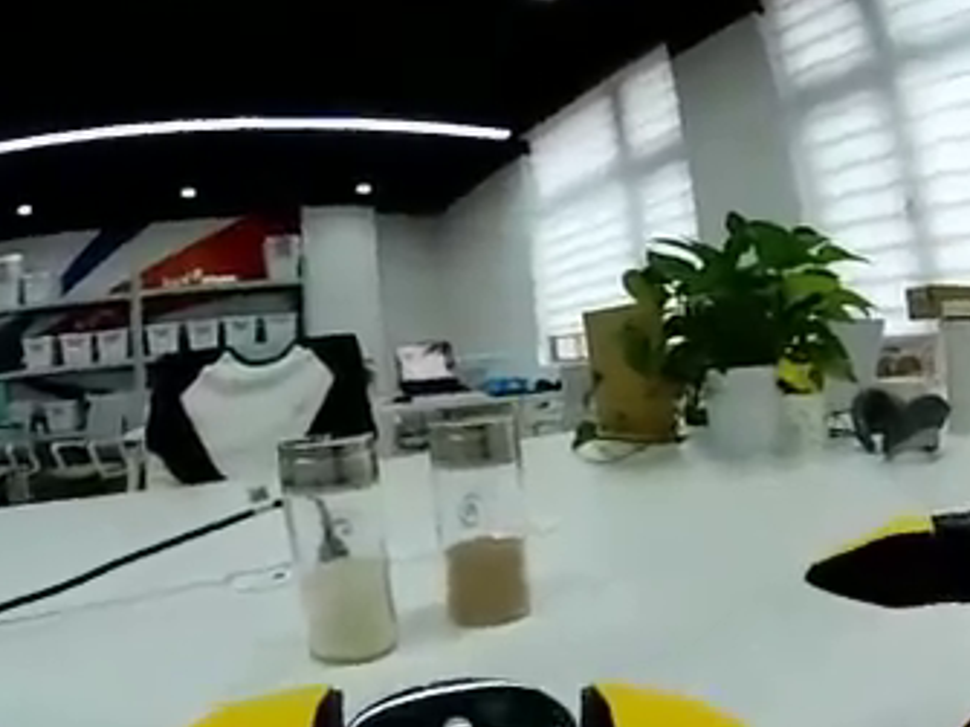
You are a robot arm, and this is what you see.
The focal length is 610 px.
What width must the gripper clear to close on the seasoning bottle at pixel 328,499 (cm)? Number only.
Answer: 4.8
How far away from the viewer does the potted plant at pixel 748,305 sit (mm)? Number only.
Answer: 791
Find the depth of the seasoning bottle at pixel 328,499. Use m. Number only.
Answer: 0.303
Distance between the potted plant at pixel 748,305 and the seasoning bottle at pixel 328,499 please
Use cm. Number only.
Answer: 70.7
